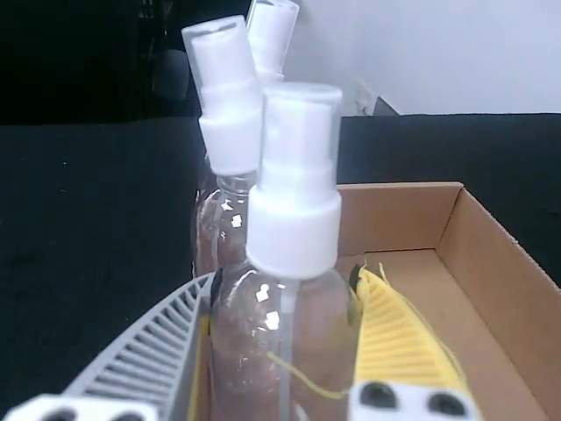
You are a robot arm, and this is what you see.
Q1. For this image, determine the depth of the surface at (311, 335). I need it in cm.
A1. Approximately 10.2 centimetres.

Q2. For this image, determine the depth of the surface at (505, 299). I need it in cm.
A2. Around 21.2 centimetres.

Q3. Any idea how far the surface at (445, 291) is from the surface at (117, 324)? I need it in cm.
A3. 19.4 centimetres or so.

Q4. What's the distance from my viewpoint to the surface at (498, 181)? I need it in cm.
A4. About 36.4 centimetres.

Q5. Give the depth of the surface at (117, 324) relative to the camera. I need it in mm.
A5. Approximately 218 millimetres.

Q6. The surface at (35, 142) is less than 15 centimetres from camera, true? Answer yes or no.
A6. No.

